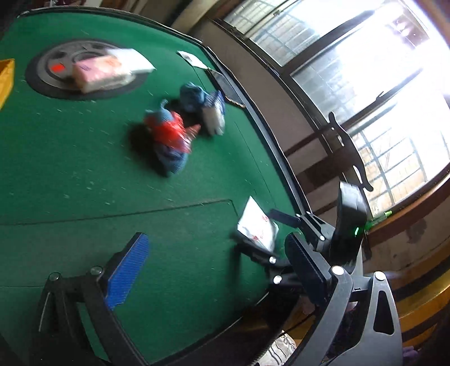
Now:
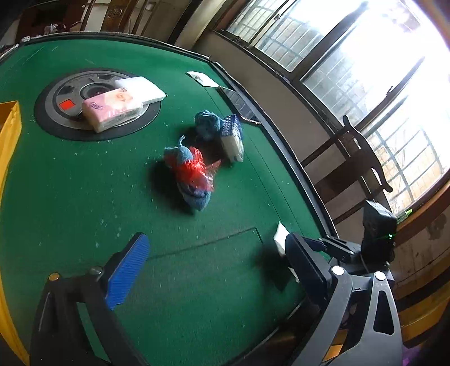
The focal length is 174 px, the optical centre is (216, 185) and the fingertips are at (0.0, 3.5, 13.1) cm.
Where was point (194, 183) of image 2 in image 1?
[170, 143]
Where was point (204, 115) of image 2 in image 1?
[188, 87]
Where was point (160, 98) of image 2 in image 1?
[148, 70]
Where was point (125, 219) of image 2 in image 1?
[98, 173]
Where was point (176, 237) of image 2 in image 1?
[147, 196]
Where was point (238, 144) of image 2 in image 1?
[219, 117]
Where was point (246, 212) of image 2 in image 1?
[222, 184]
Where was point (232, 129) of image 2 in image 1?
[215, 102]
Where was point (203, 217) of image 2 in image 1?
[176, 181]
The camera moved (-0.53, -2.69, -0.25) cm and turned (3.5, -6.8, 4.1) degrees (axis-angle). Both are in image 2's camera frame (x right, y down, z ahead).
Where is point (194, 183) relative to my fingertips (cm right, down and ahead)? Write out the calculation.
In image 1: (170, 143)
Lens distortion: small
Without the rotation = (170, 143) rotated by (-3.5, 6.8, -4.1) degrees = (190, 158)
Shift in y = 158 - 183 = -25 px
Pixels from centre = 158 - 185 = -27 px
Depth = (focal length * move down - pixels from centre * move ahead) / shift = (174 * (-2.69) - (-27) * (-0.25)) / (-25) = (-468.06 - 6.75) / (-25) = -474.81 / (-25) = 19.0 cm
Right of the camera = (x - centre x) * depth / focal length = (194 - 216) * 19.0 / 174 = -2.4 cm
Down from the camera = (y - centre y) * depth / focal length = (183 - 185) * 19.0 / 174 = -0.2 cm
Offset = (right, down, depth) - fingertips = (-2.4, -0.2, 19.0) - (0.0, 3.5, 13.1) = (-2.4, -3.7, 5.9) cm
Is that point where the fingertips would close? no
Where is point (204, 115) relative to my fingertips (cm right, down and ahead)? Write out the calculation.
In image 1: (188, 87)
Lens distortion: too large to triangulate
Estimated depth ~ 24.8 cm
Right of the camera ~ -1.8 cm
Down from the camera ~ -10.5 cm
Offset = (right, down, depth) - fingertips = (-1.8, -10.5, 24.8) - (0.0, 3.5, 13.1) = (-1.8, -14.0, 11.7) cm
Is that point where the fingertips would close? no
